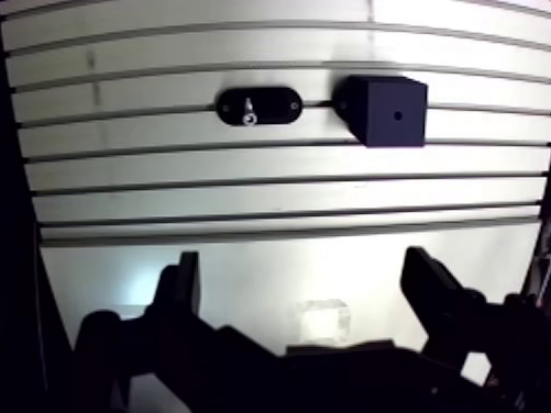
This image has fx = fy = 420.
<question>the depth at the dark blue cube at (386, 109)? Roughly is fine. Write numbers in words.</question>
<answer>Eighteen inches</answer>
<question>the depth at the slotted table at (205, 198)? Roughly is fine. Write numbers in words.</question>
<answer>Twenty-two inches</answer>
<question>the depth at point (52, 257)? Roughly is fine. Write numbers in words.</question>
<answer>Twenty-two inches</answer>
